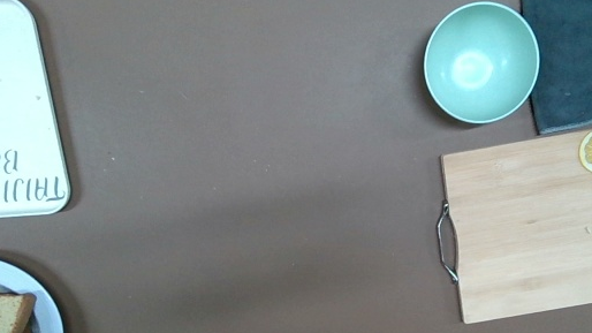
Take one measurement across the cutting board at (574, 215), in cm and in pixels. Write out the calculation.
Physical size ≈ 23.3 cm
Edges: (563, 135), (587, 302)
Size in the image = √((587 − 563)² + (302 − 135)²) = 169 px
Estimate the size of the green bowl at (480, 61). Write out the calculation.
Physical size ≈ 13.4 cm
Edges: (481, 2), (481, 122)
Size in the image = 122 − 2 = 120 px
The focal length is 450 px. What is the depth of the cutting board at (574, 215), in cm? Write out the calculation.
Depth = focal length × physical size / size in the image = 450 × 23.3 / 169 = 62.0 cm
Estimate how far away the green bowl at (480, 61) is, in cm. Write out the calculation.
Depth = focal length × physical size / size in the image = 450 × 13.4 / 120 = 50.2 cm
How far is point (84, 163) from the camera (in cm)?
57.3
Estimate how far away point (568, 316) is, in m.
0.623
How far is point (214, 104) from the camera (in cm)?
56.0
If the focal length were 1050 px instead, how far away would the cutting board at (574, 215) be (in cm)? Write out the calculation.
Depth = focal length × physical size / size in the image = 1050 × 23.3 / 169 = 144.8 cm
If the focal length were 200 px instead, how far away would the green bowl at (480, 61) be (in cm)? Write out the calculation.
Depth = focal length × physical size / size in the image = 200 × 13.4 / 120 = 22.3 cm
